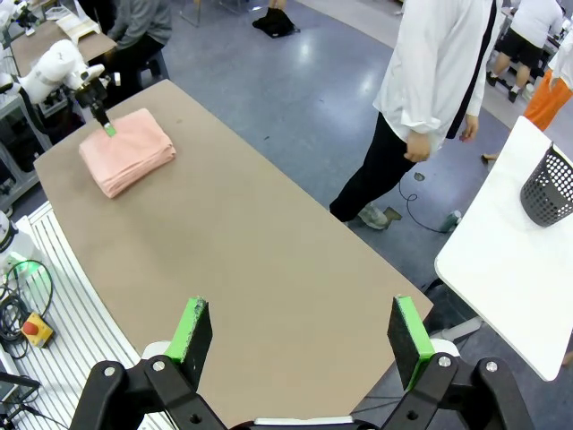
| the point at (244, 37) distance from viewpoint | 290.2 cm |
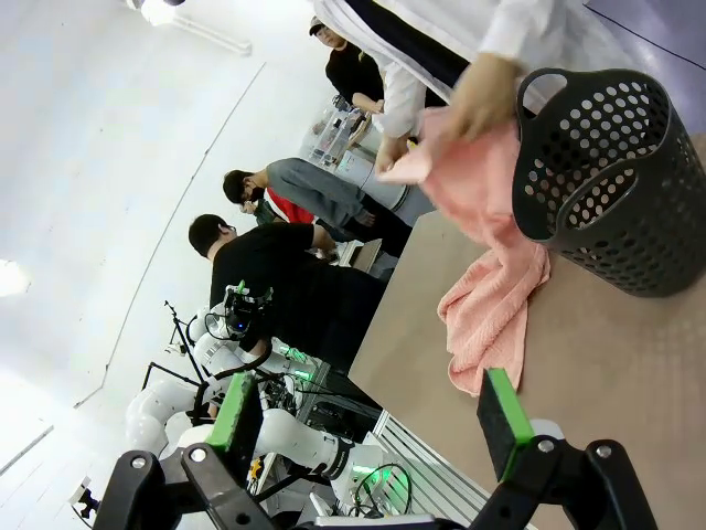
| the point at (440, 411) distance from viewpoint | 73.8 cm |
